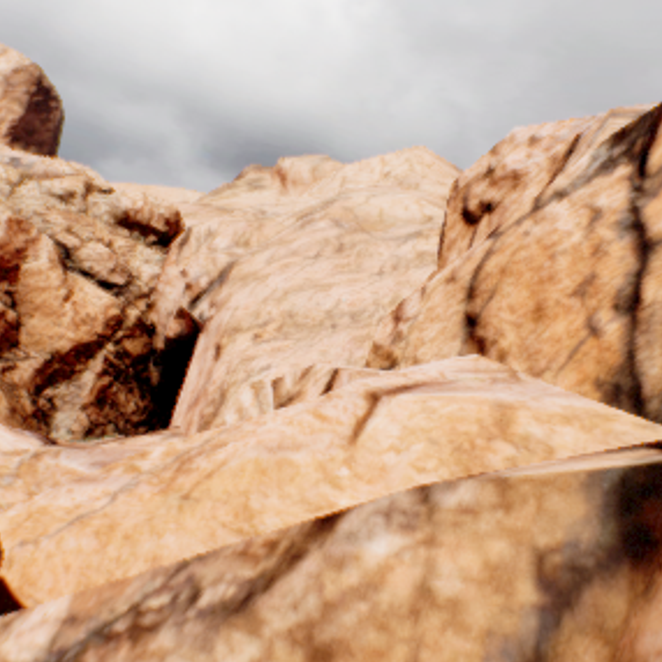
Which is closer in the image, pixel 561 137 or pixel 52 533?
pixel 52 533

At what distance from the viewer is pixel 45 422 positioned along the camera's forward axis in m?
27.3

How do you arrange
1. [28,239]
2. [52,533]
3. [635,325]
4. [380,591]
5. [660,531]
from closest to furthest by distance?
1. [660,531]
2. [380,591]
3. [635,325]
4. [52,533]
5. [28,239]

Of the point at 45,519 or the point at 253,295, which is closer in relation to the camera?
the point at 45,519

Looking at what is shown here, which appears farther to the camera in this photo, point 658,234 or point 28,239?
point 28,239

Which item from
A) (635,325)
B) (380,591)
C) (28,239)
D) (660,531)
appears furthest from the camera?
(28,239)

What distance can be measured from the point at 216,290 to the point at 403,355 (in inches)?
420

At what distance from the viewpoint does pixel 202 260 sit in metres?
26.6

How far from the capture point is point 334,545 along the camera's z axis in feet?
15.2

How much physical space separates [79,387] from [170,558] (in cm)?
1925

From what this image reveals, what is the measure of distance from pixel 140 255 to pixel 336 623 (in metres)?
29.1

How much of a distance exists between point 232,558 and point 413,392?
24.0 feet

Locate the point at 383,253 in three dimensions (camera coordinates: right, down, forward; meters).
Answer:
(1.68, -2.45, 23.14)

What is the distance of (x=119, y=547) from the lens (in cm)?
1103

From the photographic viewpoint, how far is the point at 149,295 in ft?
102

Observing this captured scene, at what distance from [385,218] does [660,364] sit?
51.3 ft

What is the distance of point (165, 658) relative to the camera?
4621mm

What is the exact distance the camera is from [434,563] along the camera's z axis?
4.31 m

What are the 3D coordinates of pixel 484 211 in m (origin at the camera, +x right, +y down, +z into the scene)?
(4.23, -3.26, 19.95)

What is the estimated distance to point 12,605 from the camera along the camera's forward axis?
11.0m

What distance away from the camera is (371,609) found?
438cm

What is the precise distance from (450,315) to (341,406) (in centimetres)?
451

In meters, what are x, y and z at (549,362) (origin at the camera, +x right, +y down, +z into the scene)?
(3.74, 0.52, 12.46)
